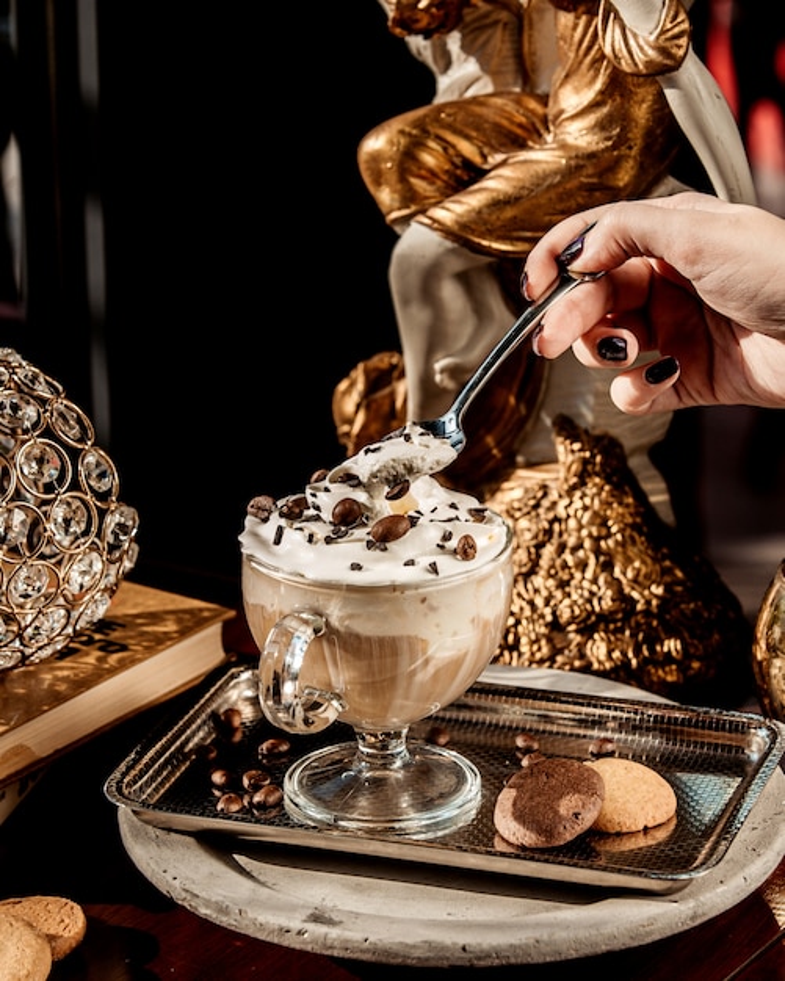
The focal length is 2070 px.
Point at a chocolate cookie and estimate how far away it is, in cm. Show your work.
Location: (549, 803)
Endpoints: (495, 826), (602, 781)
Apparent size = sqrt((602 - 495)^2 + (826 - 781)^2) = 116 px
Physical size ≈ 4.0 cm
Distance = focal length * physical size / apparent size = 2070 * 4.0 / 116 = 71.4 cm
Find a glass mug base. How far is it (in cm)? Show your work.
Location: (384, 792)
Endpoints: (284, 790), (480, 793)
Apparent size = sqrt((480 - 284)^2 + (793 - 790)^2) = 196 px
Physical size ≈ 7.2 cm
Distance = focal length * physical size / apparent size = 2070 * 7.2 / 196 = 76.0 cm
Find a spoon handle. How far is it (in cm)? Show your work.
Location: (514, 339)
Endpoints: (447, 414), (585, 273)
Apparent size = sqrt((585 - 447)^2 + (414 - 273)^2) = 197 px
Physical size ≈ 7.9 cm
Distance = focal length * physical size / apparent size = 2070 * 7.9 / 197 = 83.0 cm
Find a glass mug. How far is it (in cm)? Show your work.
Location: (375, 688)
Endpoints: (375, 832), (378, 585)
Apparent size = sqrt((378 - 375)^2 + (832 - 585)^2) = 247 px
Physical size ≈ 8.7 cm
Distance = focal length * physical size / apparent size = 2070 * 8.7 / 247 = 72.9 cm
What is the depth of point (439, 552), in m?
0.725
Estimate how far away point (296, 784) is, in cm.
76.7
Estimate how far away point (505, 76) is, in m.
1.032
